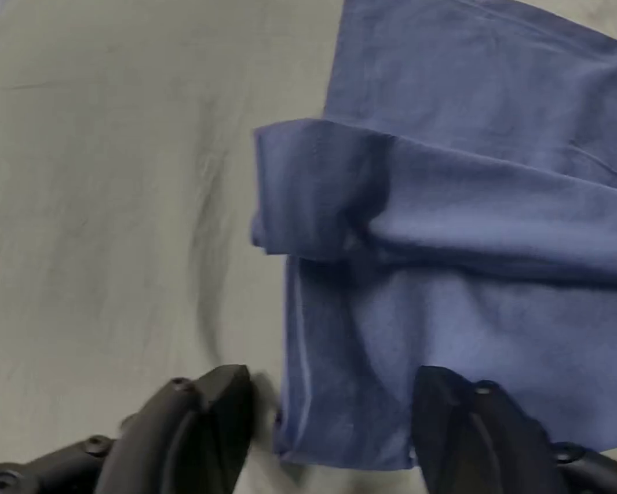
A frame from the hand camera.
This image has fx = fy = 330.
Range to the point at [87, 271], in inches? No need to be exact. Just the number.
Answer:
5
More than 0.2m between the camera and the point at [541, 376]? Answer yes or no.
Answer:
No.
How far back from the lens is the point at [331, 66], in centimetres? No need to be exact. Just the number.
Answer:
16
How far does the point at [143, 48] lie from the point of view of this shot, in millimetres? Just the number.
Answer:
185
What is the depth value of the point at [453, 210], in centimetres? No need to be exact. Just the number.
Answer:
14
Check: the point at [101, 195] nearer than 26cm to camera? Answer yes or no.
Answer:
Yes.
